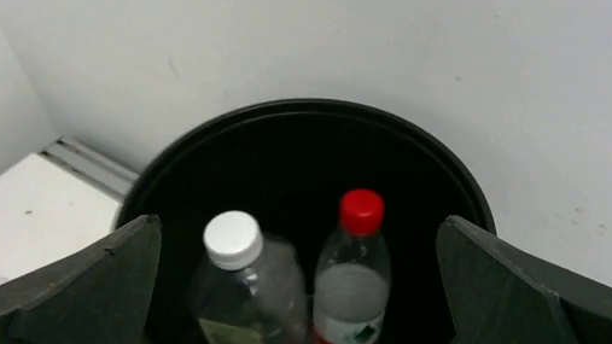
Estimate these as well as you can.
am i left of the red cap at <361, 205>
yes

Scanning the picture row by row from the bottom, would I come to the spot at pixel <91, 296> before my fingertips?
yes

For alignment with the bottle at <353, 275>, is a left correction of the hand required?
no

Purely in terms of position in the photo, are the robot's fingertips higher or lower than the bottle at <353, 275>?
higher

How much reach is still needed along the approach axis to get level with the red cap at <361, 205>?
8.5 centimeters

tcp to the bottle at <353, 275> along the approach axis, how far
6.2 centimeters

